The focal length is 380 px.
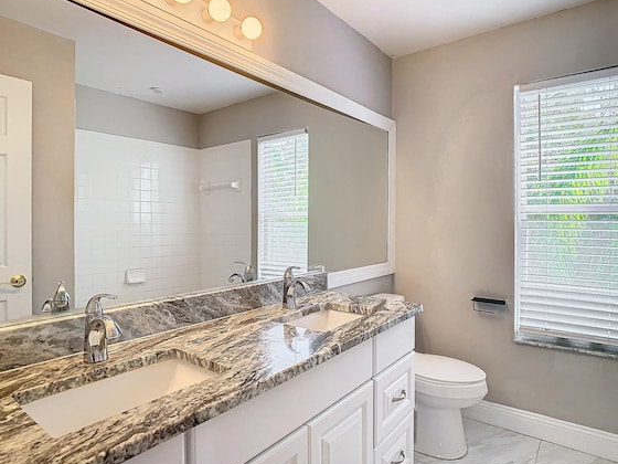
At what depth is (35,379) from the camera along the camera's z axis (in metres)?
0.95

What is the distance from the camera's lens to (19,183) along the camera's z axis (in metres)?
1.03

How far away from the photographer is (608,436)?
6.54 feet

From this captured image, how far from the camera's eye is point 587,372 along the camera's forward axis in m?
2.06

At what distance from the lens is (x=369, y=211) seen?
2.54m

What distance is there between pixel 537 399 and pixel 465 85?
1.95 m

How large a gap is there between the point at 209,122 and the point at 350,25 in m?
1.24

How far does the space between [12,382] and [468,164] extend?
2397 millimetres

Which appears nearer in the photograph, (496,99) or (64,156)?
(64,156)

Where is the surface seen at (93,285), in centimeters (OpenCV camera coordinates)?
(-67, 17, 120)

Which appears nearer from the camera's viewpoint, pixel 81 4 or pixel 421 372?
pixel 81 4

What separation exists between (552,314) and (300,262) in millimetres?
1488

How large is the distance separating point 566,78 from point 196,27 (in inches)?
77.7

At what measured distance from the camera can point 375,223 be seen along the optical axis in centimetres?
258

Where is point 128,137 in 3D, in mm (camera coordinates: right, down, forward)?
(-609, -319, 1302)

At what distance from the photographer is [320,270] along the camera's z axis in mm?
2142

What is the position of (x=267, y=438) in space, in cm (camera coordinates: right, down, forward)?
(-11, 54, 100)

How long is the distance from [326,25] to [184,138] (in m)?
1.14

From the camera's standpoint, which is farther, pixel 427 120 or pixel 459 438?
pixel 427 120

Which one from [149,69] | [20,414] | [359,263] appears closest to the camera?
[20,414]

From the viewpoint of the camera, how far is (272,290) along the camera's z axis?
1817 mm

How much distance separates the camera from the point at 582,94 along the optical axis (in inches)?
81.0

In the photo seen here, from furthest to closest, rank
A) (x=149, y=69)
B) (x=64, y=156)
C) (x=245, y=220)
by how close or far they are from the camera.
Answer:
(x=245, y=220) → (x=149, y=69) → (x=64, y=156)
